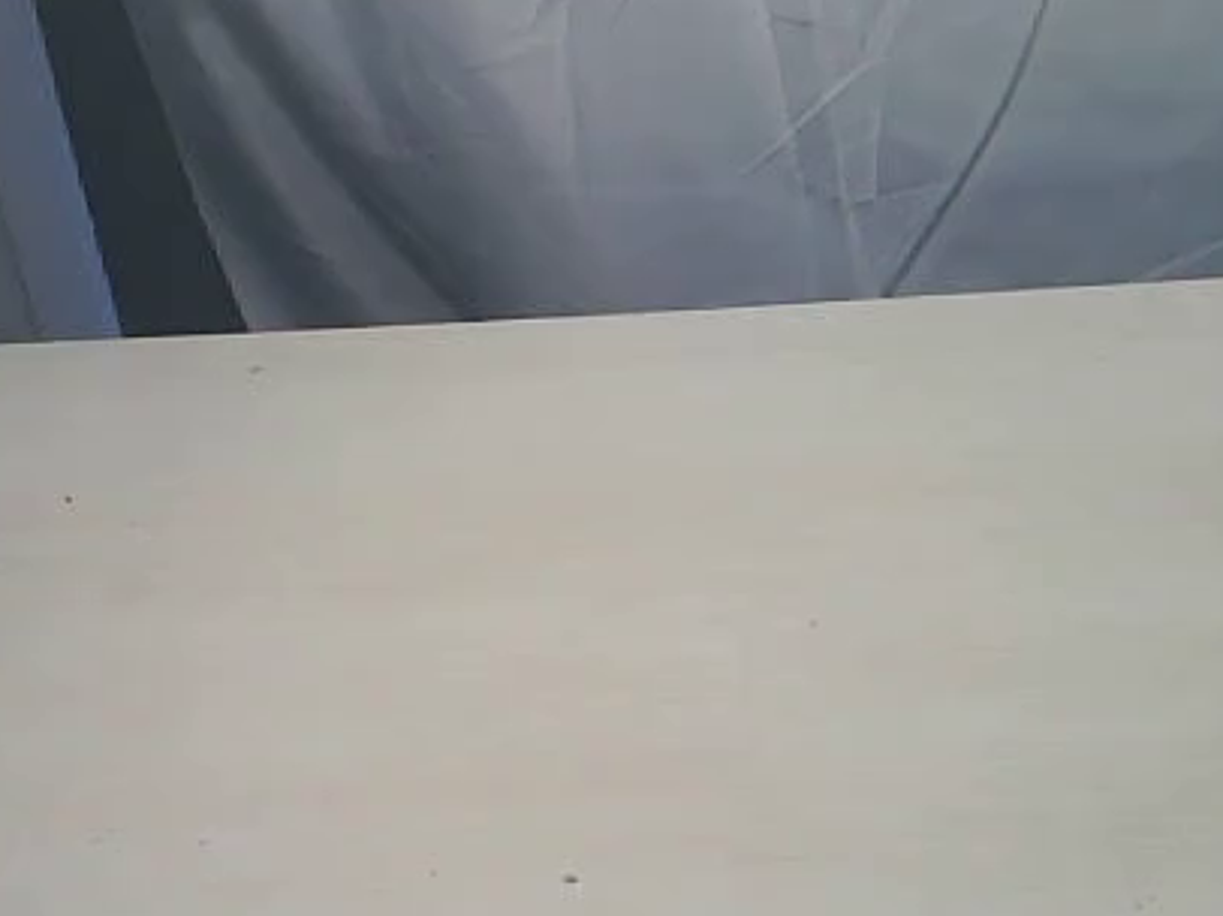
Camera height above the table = 25.3 cm.
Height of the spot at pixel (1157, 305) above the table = 0.0 cm.
